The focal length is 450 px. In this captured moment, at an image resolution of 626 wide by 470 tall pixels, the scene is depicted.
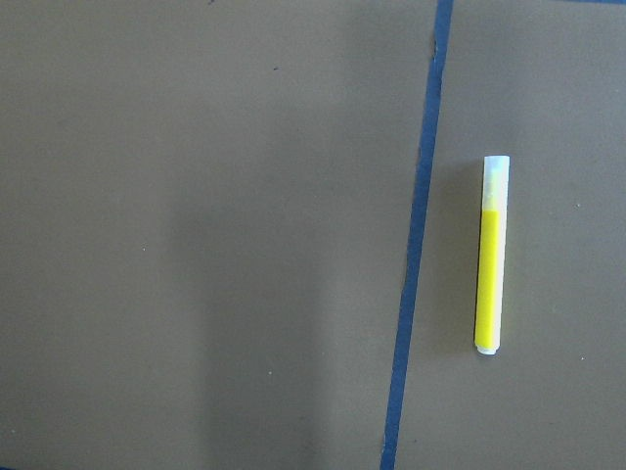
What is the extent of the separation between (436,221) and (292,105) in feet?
0.42

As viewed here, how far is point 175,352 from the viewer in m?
0.34

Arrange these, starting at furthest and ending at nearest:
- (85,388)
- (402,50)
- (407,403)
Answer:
(85,388)
(407,403)
(402,50)

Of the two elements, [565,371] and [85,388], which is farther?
[85,388]

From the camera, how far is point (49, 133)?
1.111 ft

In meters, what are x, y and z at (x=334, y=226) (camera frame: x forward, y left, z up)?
(0.320, -0.014, 0.005)

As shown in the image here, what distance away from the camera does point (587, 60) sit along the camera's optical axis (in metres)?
0.29

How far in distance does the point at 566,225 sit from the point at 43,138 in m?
0.38

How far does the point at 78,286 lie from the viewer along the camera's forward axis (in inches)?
13.66

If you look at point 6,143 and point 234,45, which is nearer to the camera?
point 234,45

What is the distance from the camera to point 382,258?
31.8 centimetres

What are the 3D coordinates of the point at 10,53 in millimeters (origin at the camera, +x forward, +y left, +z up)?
(337, 228, 135)

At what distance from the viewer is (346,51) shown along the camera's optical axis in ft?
1.01

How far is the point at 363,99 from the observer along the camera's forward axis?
1.017 ft

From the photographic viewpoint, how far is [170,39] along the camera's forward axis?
0.32 meters

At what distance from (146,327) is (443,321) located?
0.22 meters

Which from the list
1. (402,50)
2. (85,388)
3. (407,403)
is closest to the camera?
(402,50)

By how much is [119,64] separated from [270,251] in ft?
0.57

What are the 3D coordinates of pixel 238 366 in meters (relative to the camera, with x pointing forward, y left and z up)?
(0.338, 0.057, -0.099)

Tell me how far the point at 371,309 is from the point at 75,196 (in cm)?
23.6

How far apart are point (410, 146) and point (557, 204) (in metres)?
0.10

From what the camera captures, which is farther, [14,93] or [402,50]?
[14,93]

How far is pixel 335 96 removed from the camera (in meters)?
0.31
